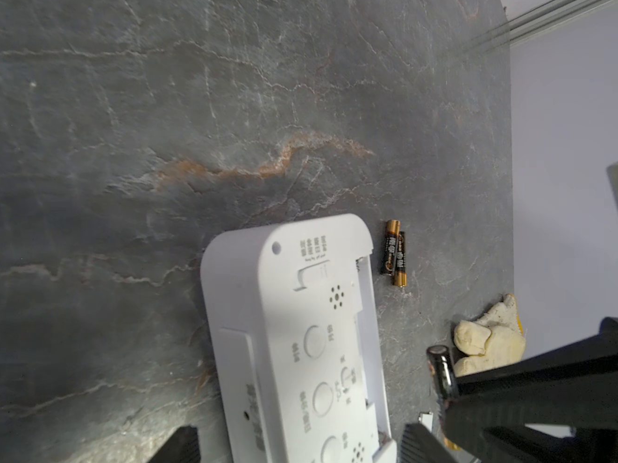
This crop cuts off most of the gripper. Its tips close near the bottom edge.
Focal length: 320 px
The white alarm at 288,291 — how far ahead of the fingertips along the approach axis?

0.037 m

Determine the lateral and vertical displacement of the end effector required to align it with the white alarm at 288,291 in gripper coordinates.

0.002 m left and 0.028 m up

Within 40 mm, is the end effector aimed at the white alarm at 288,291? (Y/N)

Y

